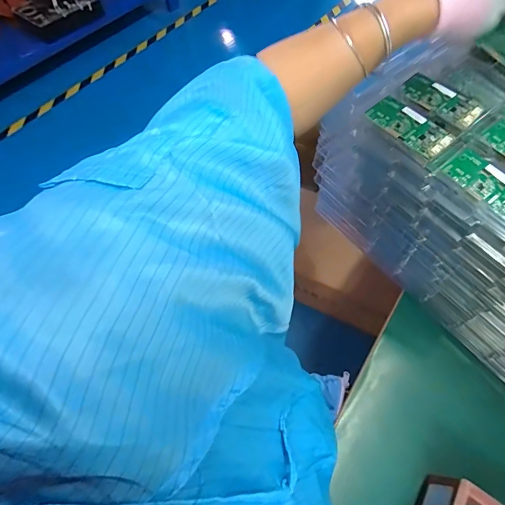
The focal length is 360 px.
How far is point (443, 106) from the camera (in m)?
0.425
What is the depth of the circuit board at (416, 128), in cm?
40.4
